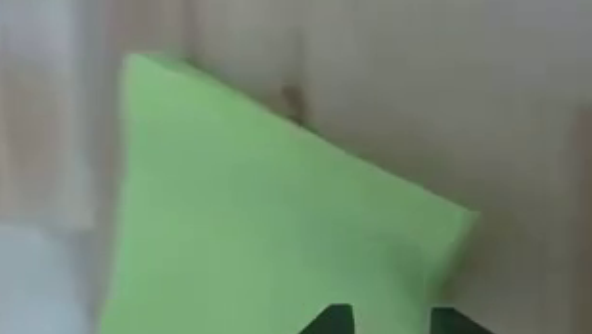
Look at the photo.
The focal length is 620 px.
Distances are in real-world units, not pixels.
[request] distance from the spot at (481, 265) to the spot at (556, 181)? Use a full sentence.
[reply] distance from the spot at (481, 265) to the spot at (556, 181) is roughly 21 mm
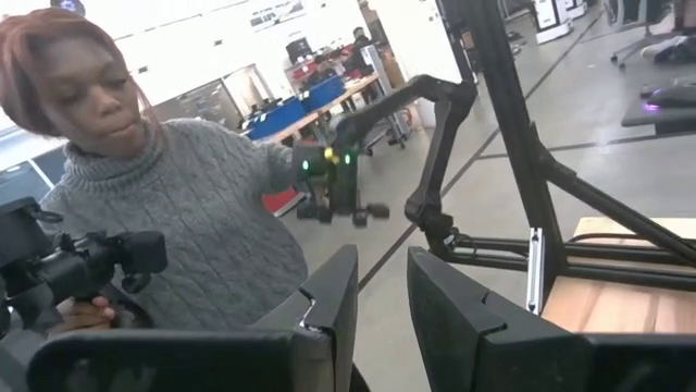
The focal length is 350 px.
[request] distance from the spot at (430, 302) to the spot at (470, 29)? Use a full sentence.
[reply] distance from the spot at (430, 302) to the spot at (470, 29) is roughly 513 mm
